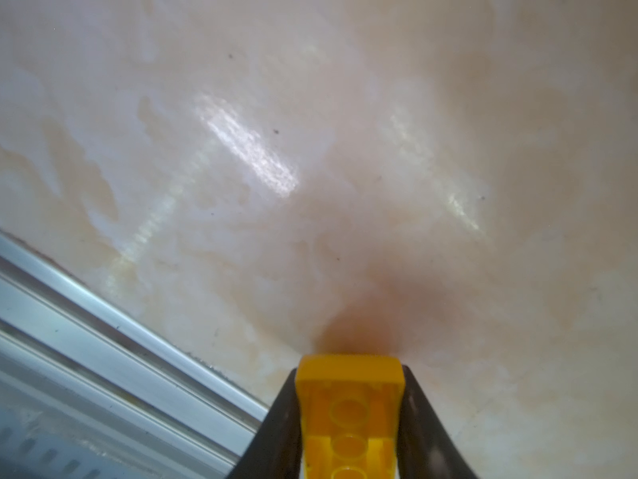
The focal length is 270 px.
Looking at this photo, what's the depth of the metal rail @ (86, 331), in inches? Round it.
5 in
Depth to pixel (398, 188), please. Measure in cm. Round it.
8 cm
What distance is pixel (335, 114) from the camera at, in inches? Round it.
3 in
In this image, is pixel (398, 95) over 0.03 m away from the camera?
yes
